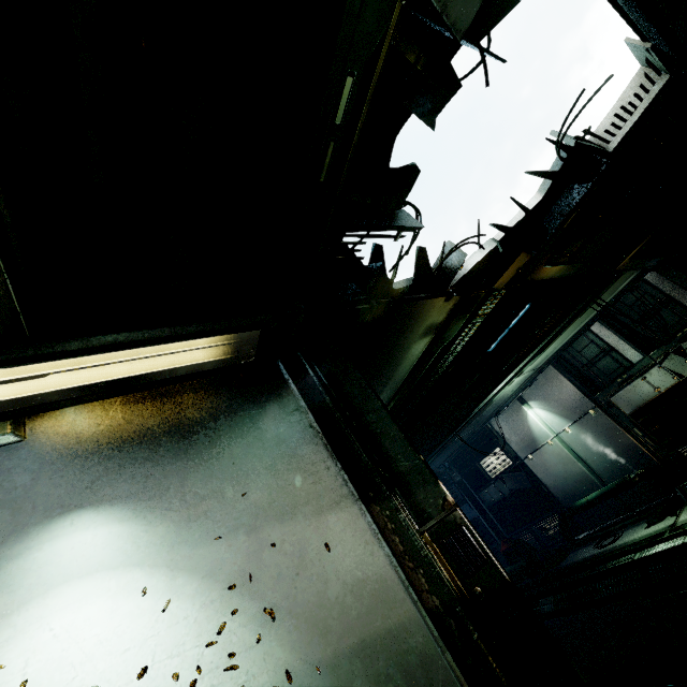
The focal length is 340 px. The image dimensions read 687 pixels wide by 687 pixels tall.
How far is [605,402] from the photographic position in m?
10.1

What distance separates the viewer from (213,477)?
1486 millimetres

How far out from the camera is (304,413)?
1.87 m

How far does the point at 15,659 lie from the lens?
97 cm

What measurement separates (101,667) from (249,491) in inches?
25.6

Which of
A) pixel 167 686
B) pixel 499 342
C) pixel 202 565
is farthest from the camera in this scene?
pixel 499 342

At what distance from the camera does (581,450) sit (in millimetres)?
10812

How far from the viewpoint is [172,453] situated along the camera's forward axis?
1.50 m

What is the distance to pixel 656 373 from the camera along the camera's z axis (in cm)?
904

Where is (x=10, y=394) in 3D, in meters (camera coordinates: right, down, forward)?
(-1.29, 0.20, 1.33)

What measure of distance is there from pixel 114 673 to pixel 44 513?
570 millimetres

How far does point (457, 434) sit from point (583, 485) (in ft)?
14.4

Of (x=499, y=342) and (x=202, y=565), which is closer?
(x=202, y=565)

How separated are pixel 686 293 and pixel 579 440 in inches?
198

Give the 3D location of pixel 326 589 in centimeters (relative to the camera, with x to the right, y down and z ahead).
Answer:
(-6, 95, 133)

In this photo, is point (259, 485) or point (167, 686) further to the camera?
point (259, 485)

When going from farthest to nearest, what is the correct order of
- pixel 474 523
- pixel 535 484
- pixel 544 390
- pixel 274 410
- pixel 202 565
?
pixel 474 523, pixel 535 484, pixel 544 390, pixel 274 410, pixel 202 565

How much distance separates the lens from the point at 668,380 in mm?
8875

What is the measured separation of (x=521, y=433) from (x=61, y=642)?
44.6 ft

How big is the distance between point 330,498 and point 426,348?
3356 millimetres

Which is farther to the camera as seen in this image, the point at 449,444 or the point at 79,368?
the point at 449,444

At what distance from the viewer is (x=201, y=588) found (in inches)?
47.6

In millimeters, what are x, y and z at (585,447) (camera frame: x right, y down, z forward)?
(7537, 3225, 10695)
